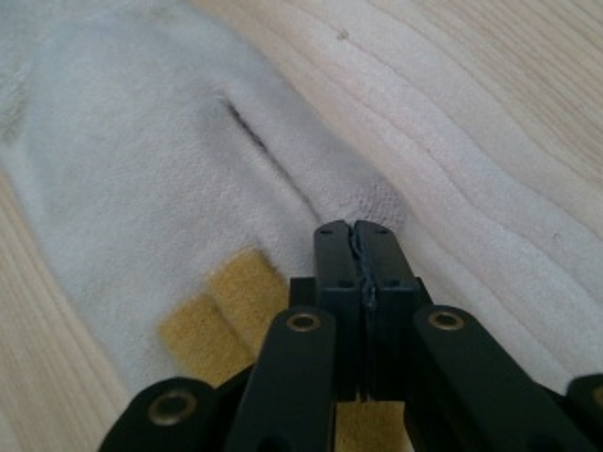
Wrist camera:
### what depth is the pale fabric at pixel (151, 189) at
In centimetres, please. Digits only.
10.7

### what depth is the spot at (330, 138) at
In centimetres, please. Digits only.
11.8

### what depth is the spot at (566, 129) at
In centimetres, please. Digits only.
12.0

### what depth is the spot at (14, 264) at
In centimetres, please. Digits only.
13.1

### what depth is the spot at (168, 306) at
In centimetres, please. Digits only.
10.5

### what depth is the spot at (147, 289) at
In centimetres, please. Digits only.
10.7

